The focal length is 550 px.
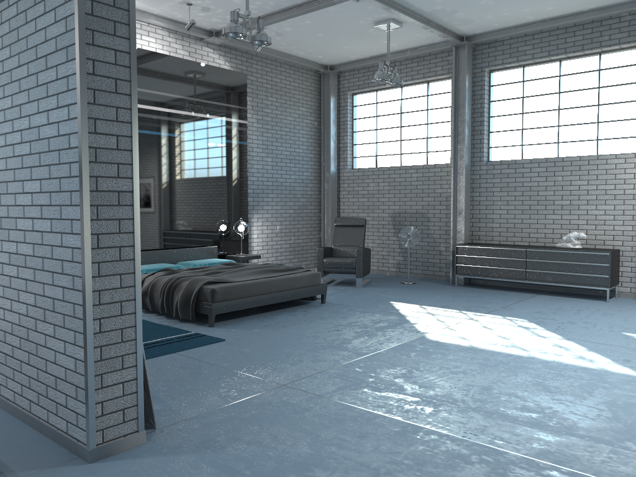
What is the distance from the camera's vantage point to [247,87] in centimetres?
942

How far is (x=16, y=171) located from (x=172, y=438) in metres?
1.79

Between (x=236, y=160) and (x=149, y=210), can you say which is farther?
(x=236, y=160)

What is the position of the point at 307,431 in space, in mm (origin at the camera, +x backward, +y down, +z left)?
(-3174, 1111, 63)

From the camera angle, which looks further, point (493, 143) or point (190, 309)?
point (493, 143)

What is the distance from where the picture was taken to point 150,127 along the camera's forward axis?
7869mm

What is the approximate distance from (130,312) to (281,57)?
7.63 metres

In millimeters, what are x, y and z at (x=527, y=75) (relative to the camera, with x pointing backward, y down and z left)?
(-8649, -2560, -3292)

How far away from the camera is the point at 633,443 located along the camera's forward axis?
3002 millimetres

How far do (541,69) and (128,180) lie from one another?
7.52m

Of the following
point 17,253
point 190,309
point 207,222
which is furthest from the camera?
point 207,222

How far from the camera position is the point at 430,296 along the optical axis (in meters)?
7.87

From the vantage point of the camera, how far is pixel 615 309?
22.5 ft

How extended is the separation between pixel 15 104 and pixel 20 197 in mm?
540

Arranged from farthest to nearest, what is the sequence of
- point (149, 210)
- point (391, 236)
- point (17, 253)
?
1. point (391, 236)
2. point (149, 210)
3. point (17, 253)

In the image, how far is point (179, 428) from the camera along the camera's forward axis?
322cm

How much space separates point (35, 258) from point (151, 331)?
8.76 feet

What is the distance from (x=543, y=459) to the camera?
282cm

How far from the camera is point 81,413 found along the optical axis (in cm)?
283

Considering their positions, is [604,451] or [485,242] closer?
[604,451]

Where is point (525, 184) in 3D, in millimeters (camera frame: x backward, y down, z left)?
(-8557, -835, -3218)

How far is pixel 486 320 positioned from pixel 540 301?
1.63 meters

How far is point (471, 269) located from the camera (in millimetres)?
8640
